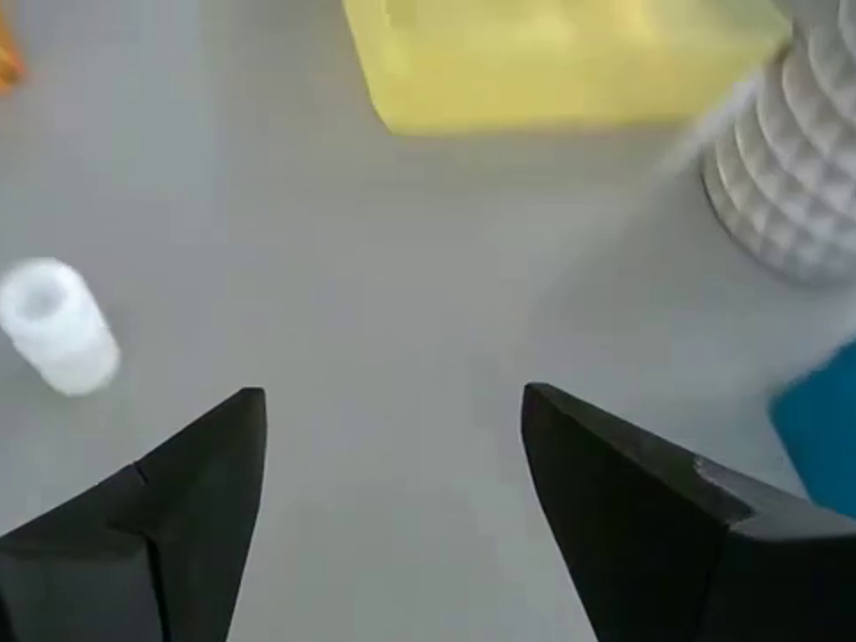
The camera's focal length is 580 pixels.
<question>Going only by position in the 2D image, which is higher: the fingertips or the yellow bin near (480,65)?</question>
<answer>the yellow bin near (480,65)</answer>
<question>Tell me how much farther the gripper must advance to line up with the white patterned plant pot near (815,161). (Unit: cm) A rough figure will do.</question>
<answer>~20 centimeters</answer>
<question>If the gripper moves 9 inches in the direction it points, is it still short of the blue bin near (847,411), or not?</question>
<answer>no</answer>
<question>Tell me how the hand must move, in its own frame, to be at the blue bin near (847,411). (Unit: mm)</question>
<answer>202 millimeters right, 69 millimeters down, 121 millimeters forward</answer>
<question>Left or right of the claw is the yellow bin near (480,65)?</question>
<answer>right</answer>
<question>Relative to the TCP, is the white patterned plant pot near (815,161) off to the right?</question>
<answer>yes</answer>
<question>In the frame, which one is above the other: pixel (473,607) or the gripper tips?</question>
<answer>the gripper tips</answer>
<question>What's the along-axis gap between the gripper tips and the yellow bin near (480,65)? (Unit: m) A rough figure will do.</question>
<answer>~0.24 meters</answer>
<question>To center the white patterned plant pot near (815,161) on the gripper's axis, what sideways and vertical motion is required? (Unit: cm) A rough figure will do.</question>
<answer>22 centimeters right, 3 centimeters up</answer>
